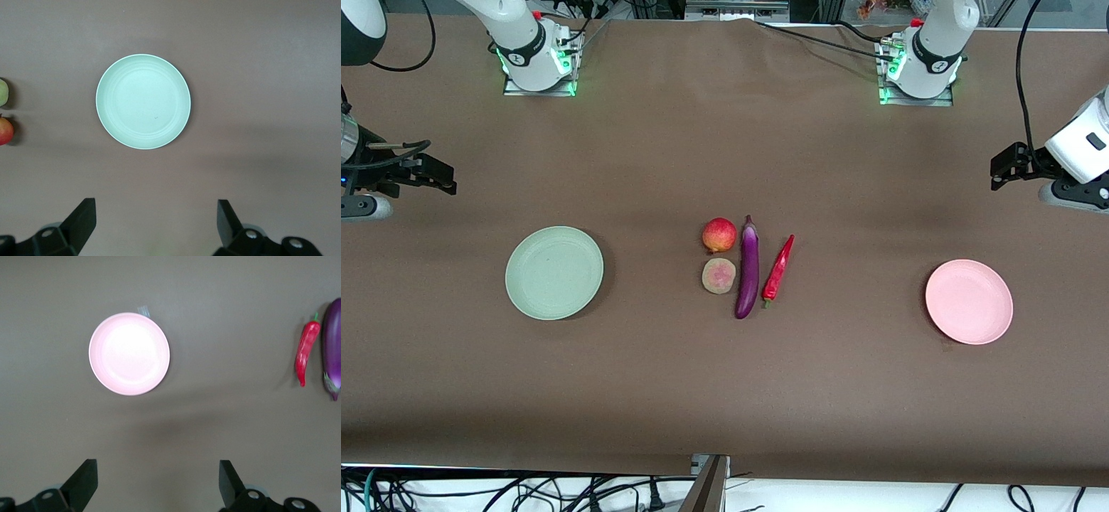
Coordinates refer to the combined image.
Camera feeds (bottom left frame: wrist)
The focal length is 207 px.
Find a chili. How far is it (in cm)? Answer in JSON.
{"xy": [306, 355], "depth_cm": 50.4}
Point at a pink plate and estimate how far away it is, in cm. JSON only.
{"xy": [129, 353], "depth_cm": 51.5}
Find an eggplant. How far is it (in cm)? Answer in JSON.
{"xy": [333, 347], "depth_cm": 49.2}
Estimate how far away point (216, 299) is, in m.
0.500
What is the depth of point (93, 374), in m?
0.532
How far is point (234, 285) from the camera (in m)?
0.494
